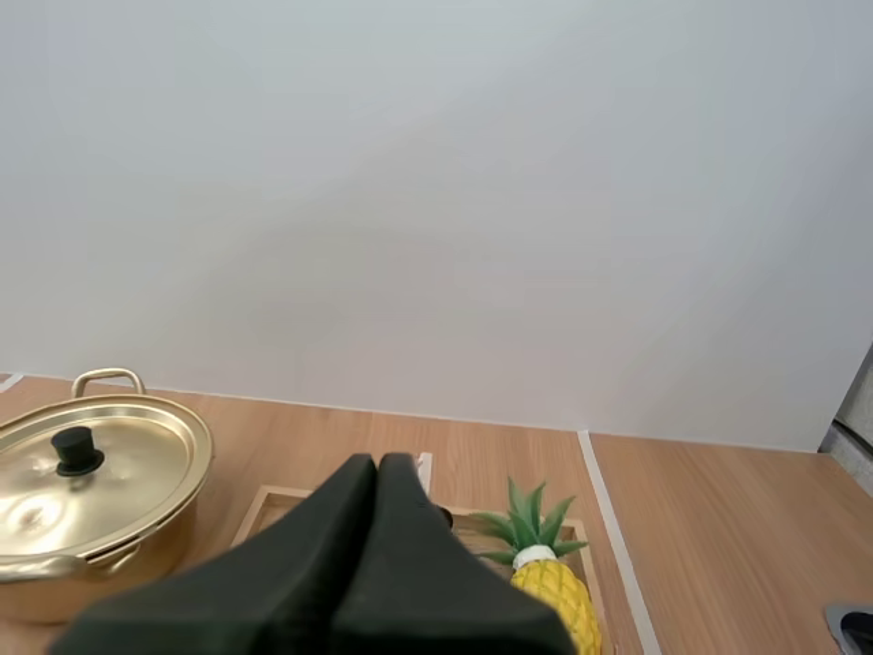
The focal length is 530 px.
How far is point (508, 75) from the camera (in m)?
0.417
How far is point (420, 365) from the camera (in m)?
0.544
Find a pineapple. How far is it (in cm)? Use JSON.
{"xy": [535, 551], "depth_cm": 34.8}
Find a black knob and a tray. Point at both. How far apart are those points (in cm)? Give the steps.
Black knob: at (79, 457), depth ≈ 35.0 cm
Tray: at (274, 501), depth ≈ 42.6 cm
Gap in the image plane ≈ 11.9 cm
Depth gap = 42.6 - 35.0 = 7.6 cm
Distance = sqrt(gap in the image plane^2 + depth gap^2) = sqrt(11.9^2 + 7.6^2) = 14.1 cm
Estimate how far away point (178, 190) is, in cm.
47.2
